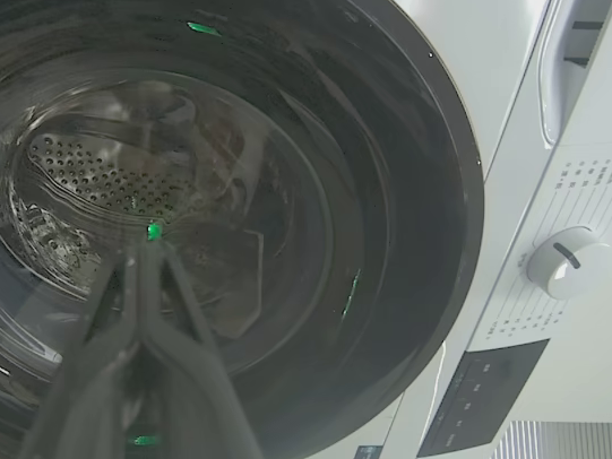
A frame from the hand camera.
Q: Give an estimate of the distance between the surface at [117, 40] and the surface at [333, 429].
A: 0.365 metres.
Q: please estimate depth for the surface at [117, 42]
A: 0.303 metres.
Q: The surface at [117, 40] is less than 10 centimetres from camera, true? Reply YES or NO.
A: NO.
